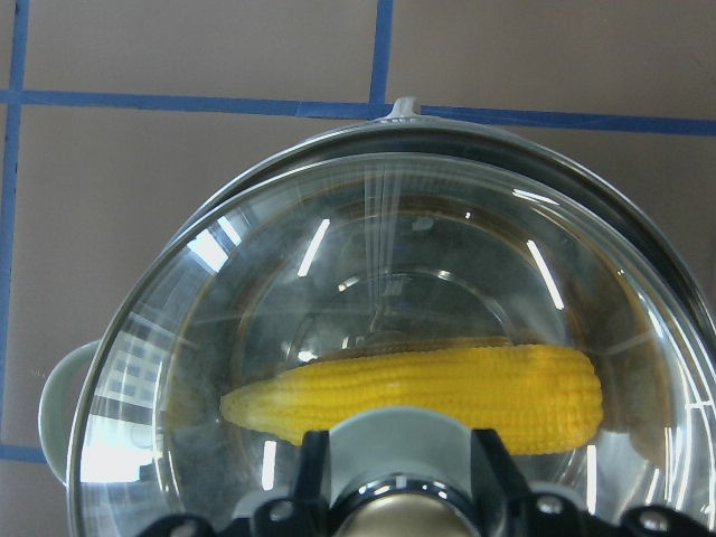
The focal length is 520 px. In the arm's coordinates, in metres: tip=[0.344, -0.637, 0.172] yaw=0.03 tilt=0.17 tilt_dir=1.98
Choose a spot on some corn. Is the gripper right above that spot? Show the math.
Corn: pixel (535, 394)
Going straight down, the gripper lands at: (399, 459)
Error right in the picture ~ 0.060 m
Error up in the picture ~ 0.006 m
Picture right, in the arm's axes = (cos(yaw), sin(yaw)) = (cos(0.03), sin(0.03)) = (1.000, 0.030)
Picture up, in the arm's axes = (-sin(yaw), cos(yaw)) = (-0.030, 1.000)
Move = error right * picture right + error up * picture up = 0.060 * (1.000, 0.030) + 0.006 * (-0.030, 1.000) = (0.060, 0.008) m
Goal = tip + move = (0.344, -0.637) + (0.060, 0.008) = (0.404, -0.629) m
Length of the move = sqrt(0.060**2 + 0.008**2) = 0.061 m
Lined up (within 0.02 m)? 0.061 >= 0.02, so no
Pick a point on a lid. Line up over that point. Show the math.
Lid: pixel (408, 235)
Going straight down, the gripper lands at: (399, 459)
Error right in the picture ~ 0.007 m
Error up in the picture ~ 0.081 m
Picture right, in the arm's axes = (cos(yaw), sin(yaw)) = (cos(0.03), sin(0.03)) = (1.000, 0.030)
Picture up, in the arm's axes = (-sin(yaw), cos(yaw)) = (-0.030, 1.000)
Move = error right * picture right + error up * picture up = 0.007 * (1.000, 0.030) + 0.081 * (-0.030, 1.000) = (0.005, 0.081) m
Goal = tip + move = (0.344, -0.637) + (0.005, 0.081) = (0.349, -0.556) m
Length of the move = sqrt(0.005**2 + 0.081**2) = 0.081 m
Already lined up (within 0.02 m)? 0.081 >= 0.02, so no
